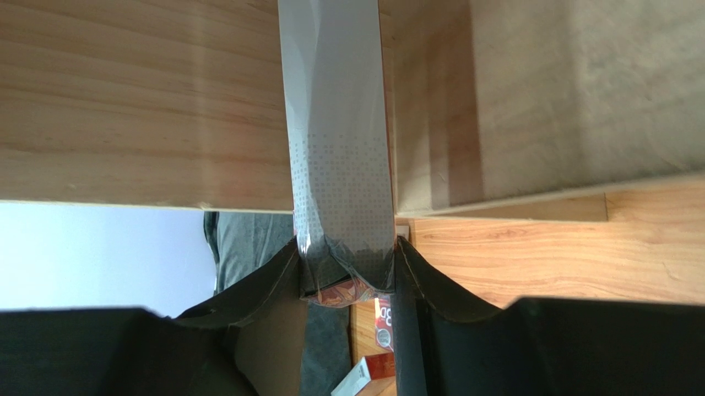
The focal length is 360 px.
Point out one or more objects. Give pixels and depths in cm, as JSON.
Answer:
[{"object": "shelf", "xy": [124, 99], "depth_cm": 15.4}]

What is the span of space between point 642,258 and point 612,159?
0.773 feet

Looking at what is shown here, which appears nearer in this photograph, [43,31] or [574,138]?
[574,138]

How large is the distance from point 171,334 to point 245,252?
2.533 ft

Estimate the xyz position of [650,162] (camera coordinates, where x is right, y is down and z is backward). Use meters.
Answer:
(0.082, -0.009, -0.095)

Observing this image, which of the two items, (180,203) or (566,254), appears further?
(566,254)

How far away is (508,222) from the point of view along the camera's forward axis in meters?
0.398

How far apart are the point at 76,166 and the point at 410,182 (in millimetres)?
156

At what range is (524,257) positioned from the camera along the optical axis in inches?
14.79

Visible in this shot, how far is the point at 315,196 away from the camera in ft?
0.395

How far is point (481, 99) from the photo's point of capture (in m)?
0.155

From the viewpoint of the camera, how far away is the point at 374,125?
0.409 feet

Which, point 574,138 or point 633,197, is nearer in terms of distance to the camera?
point 574,138

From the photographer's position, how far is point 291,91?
12.2cm

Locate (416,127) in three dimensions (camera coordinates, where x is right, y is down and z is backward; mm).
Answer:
(38, -38, -196)

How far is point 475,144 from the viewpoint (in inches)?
6.21

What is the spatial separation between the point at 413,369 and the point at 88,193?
0.471 ft

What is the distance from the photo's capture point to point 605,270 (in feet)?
0.983
